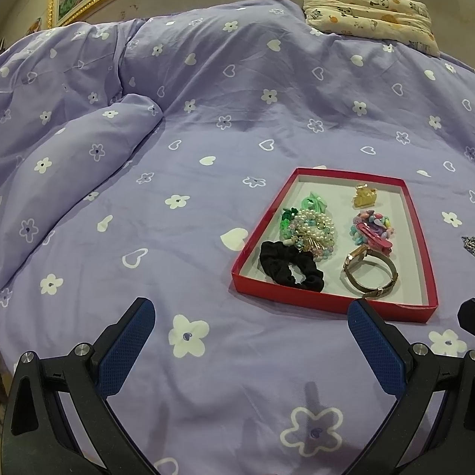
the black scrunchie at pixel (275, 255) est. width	73 mm
